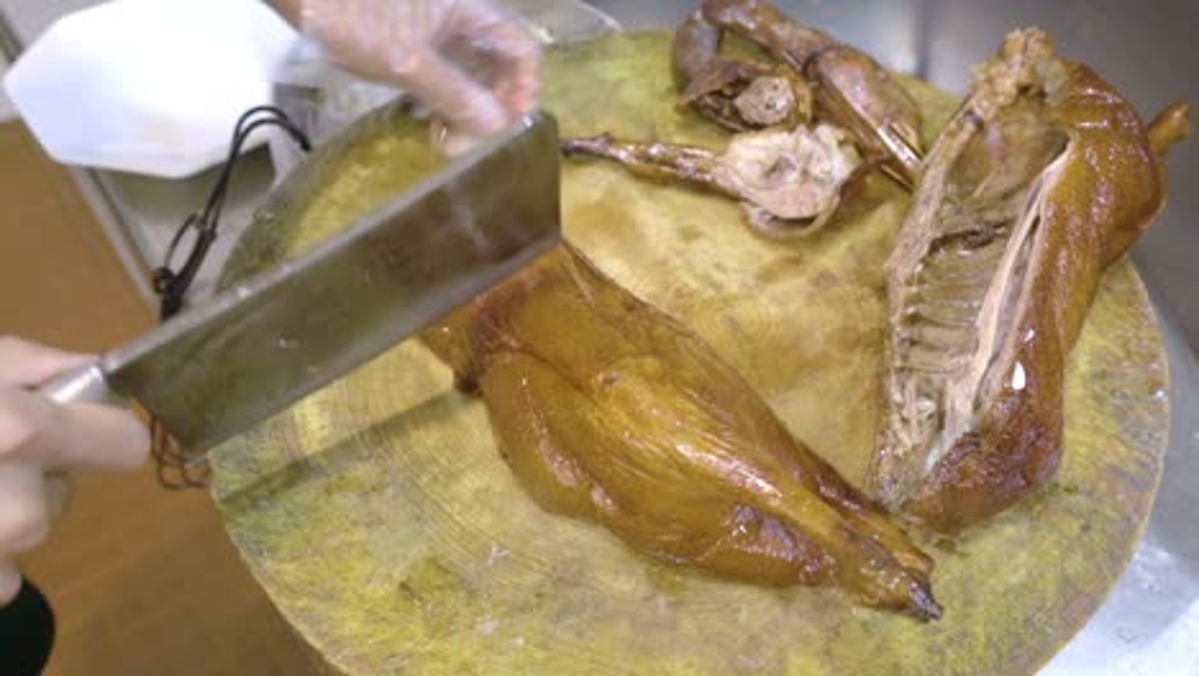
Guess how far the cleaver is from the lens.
68.3 centimetres.
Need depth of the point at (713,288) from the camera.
82.7 centimetres.
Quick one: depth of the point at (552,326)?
74.2 centimetres.
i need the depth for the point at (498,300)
75.1 centimetres.
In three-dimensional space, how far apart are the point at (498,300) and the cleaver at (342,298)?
9.1 centimetres.
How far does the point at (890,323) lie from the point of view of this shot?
79.0 centimetres.
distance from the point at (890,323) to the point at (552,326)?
17.0 centimetres.
